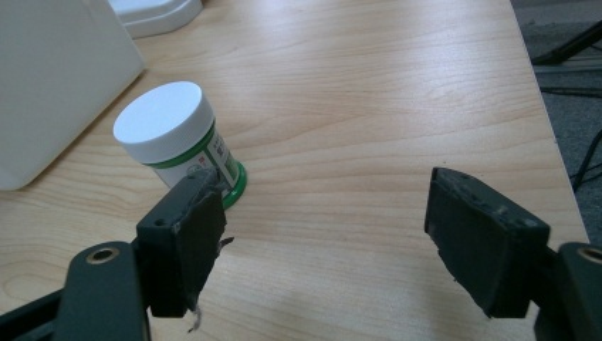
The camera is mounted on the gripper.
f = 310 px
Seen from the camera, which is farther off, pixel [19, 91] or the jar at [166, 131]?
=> pixel [19, 91]
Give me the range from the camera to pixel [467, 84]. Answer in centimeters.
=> 17.2 centimeters
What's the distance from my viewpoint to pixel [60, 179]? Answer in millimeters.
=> 207 millimeters
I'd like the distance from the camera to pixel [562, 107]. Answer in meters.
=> 0.869 meters
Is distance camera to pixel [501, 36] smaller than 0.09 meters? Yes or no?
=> no
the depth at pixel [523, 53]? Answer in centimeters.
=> 17.9 centimeters
